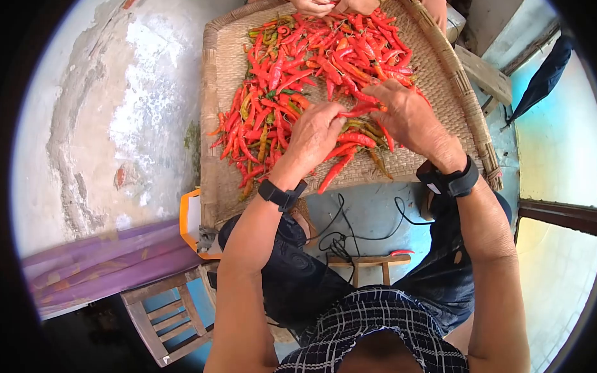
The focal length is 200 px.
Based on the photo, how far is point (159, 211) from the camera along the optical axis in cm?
54.8

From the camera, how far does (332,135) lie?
0.296 m

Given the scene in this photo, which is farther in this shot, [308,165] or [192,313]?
[192,313]

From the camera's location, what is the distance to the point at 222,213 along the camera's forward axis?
430mm

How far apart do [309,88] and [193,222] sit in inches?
22.41

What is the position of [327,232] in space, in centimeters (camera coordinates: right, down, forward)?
(10.6, 17.2, 72.0)

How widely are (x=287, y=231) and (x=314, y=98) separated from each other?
307 mm

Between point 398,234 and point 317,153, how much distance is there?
0.560 m

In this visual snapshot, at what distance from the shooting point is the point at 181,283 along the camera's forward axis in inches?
18.56

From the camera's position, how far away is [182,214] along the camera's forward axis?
593 mm

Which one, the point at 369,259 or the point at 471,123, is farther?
the point at 369,259

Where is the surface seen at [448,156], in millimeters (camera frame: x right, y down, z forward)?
(171, -36, 177)

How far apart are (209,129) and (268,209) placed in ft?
0.907

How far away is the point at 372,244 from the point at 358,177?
429 millimetres

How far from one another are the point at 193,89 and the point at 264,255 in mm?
732

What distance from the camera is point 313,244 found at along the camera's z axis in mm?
711

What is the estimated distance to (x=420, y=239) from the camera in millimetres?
628

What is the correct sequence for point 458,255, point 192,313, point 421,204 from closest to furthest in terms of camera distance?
point 458,255 < point 192,313 < point 421,204

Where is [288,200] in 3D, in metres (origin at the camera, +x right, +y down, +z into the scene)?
(-0.015, 0.020, 0.288)

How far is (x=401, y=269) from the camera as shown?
2.075ft

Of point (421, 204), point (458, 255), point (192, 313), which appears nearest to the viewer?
point (458, 255)

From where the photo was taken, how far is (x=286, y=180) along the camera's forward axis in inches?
10.90
